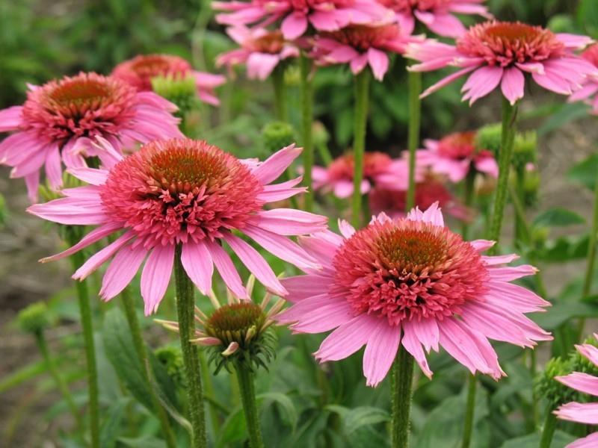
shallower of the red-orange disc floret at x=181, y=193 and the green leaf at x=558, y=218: The red-orange disc floret.
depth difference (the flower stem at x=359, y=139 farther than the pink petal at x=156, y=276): 6 inches.
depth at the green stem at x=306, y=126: 20 inches.
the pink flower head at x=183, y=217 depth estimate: 14 inches.
